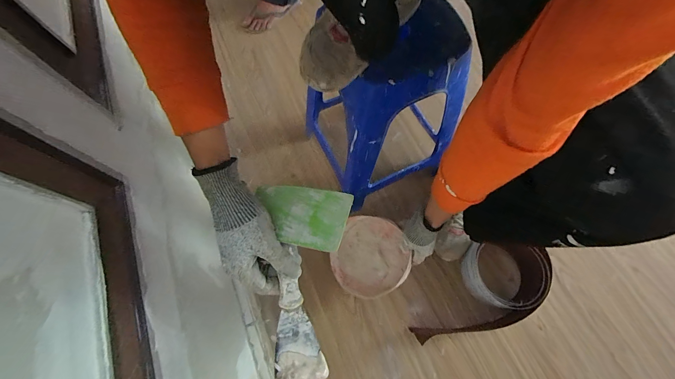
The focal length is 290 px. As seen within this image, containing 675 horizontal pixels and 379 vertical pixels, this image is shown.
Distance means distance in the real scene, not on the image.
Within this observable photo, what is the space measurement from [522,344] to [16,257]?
99.3 cm

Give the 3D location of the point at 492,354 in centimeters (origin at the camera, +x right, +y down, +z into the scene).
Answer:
(40.4, 43.1, 74.7)

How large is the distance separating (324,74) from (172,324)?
1.493ft

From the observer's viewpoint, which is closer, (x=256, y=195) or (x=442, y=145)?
(x=256, y=195)

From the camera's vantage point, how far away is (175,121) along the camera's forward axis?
329 millimetres

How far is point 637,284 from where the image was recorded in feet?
2.779

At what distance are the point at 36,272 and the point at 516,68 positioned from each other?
49.6 centimetres

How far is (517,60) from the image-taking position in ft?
0.849

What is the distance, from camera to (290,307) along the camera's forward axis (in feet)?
1.223

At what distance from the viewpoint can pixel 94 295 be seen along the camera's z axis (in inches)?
12.81

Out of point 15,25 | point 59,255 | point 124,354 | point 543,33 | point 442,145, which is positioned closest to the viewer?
point 543,33

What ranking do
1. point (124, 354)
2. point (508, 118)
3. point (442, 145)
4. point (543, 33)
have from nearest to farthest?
point (543, 33) → point (508, 118) → point (124, 354) → point (442, 145)

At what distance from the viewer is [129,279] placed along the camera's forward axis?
15.43 inches

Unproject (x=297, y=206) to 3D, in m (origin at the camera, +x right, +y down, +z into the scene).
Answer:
(-0.053, 0.022, 0.381)

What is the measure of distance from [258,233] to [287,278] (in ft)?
0.254

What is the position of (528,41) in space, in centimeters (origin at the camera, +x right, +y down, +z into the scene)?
(16.5, -12.8, 24.8)

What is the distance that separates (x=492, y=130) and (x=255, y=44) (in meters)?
1.134

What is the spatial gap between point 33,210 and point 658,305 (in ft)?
4.539

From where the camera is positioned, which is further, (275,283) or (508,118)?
(275,283)

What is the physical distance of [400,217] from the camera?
0.897 metres

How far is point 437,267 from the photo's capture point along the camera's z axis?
823 mm

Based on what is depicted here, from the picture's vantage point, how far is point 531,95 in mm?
252

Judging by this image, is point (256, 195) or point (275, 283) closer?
point (275, 283)
